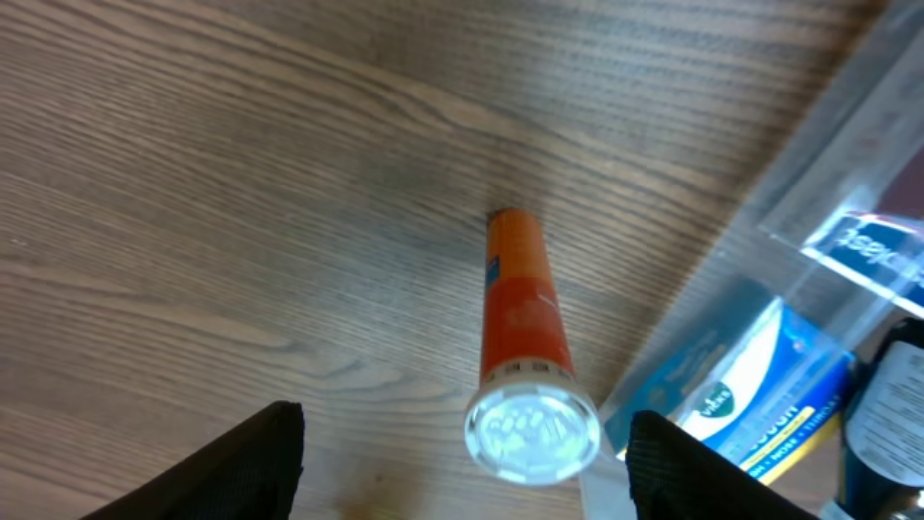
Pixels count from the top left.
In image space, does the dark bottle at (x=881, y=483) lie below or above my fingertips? below
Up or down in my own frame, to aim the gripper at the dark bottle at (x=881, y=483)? down
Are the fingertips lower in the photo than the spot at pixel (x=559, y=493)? no
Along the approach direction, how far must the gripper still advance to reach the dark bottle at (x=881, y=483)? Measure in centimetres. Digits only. 6.7
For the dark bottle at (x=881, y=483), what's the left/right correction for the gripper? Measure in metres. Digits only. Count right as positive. 0.180
